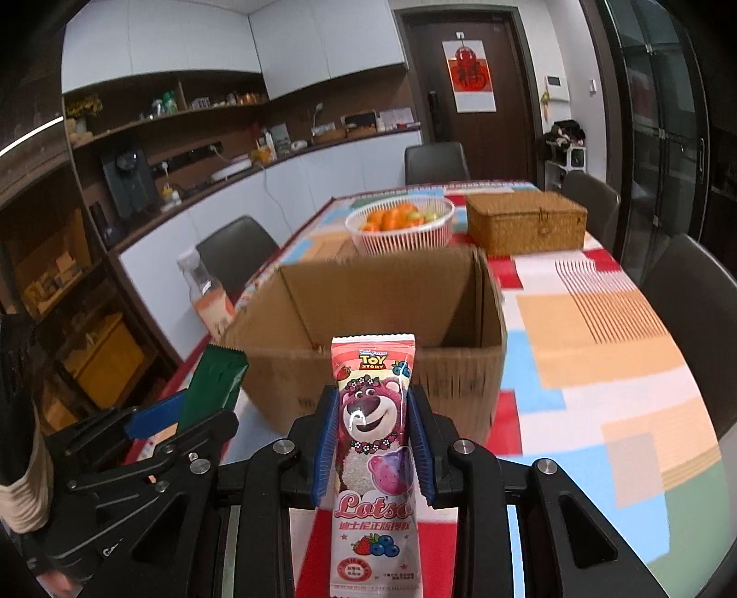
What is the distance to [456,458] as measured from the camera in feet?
0.234

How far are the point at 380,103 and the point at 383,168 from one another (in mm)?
590

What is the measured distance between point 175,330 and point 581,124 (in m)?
2.782

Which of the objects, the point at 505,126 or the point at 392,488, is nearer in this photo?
the point at 392,488

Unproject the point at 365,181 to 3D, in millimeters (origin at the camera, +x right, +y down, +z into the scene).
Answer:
(-57, -993, 1903)

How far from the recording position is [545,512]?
47 millimetres

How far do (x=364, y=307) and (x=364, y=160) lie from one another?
183.3 centimetres

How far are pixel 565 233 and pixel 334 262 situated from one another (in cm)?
49.4

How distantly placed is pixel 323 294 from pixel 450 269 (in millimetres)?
152

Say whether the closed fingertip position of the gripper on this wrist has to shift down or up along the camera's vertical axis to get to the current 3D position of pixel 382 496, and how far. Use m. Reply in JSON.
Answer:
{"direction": "down", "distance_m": 0.032}

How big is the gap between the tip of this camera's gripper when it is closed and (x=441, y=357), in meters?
0.056

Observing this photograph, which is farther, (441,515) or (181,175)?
(181,175)

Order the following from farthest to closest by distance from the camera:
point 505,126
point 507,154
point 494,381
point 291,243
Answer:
point 507,154 → point 505,126 → point 291,243 → point 494,381

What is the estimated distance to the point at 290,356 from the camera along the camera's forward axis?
7.73 inches

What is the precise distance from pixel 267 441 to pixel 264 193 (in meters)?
1.544

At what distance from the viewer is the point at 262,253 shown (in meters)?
0.997

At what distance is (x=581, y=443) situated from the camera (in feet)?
0.716

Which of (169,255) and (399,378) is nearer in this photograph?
(399,378)

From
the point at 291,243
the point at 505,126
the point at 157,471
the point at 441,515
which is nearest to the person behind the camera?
the point at 157,471

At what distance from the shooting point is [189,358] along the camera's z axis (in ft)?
1.569

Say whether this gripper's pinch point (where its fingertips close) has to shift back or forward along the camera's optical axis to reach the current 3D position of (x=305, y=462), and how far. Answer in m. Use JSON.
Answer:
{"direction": "back", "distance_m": 0.057}

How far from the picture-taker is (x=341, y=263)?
12.11 inches

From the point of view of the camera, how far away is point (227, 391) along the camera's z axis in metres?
0.143

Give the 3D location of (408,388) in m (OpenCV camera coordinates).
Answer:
(0.015, 0.030, 0.114)

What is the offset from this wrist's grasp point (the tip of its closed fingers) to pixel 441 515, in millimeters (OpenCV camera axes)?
(62, 146, 80)

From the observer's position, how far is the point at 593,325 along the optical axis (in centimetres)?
33.3

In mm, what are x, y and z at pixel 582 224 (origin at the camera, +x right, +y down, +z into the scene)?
(452, -200, 465)
